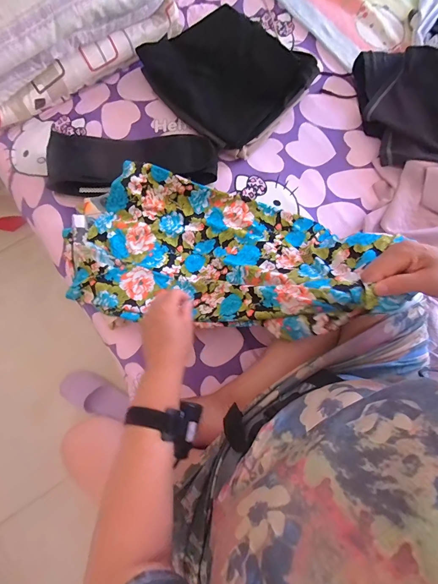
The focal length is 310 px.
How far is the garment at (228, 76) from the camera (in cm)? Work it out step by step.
Edges: (150, 42), (249, 145)
True span ~ 32.5 cm
Span in pixels = sqrt((249 - 150)**2 + (145 - 42)**2) = 143 px
Depth = focal length * true span / span in pixels = 310 * 32.5 / 143 = 70.5 cm
